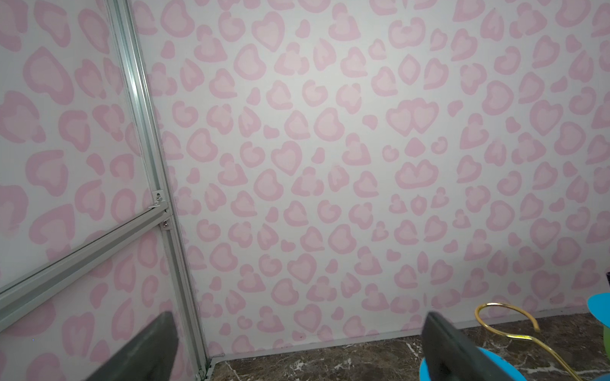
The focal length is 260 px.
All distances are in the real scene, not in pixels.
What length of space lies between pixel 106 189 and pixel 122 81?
22.4cm

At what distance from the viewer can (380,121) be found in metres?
0.599

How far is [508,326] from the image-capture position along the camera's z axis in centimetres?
65.1

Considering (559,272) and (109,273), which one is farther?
(559,272)

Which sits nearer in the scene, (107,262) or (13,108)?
(13,108)

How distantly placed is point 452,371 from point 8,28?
0.552 m

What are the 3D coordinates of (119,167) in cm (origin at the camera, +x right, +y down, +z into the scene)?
(-36.2, -4.3, 48.2)

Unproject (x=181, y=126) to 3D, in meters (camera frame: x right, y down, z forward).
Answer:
(-0.289, -0.139, 0.576)

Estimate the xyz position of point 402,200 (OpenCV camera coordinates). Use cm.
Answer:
(23.6, 2.0, 63.4)

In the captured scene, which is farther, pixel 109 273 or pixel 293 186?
pixel 293 186

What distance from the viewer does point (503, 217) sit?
0.649 metres

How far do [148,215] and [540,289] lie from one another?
955 millimetres

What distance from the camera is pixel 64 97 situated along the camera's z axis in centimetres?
38.1

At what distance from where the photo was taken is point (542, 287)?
2.253 ft

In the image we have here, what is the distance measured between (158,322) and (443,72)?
681 millimetres

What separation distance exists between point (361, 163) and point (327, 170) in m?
0.084

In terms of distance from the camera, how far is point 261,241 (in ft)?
2.100

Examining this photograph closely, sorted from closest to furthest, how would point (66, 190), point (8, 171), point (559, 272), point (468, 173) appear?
point (8, 171) → point (66, 190) → point (468, 173) → point (559, 272)

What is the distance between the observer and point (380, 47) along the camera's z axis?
56.7cm

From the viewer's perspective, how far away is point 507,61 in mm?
581

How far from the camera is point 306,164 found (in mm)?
610

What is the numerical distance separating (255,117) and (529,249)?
74.3 centimetres

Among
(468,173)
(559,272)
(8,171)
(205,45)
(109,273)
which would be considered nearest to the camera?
(8,171)
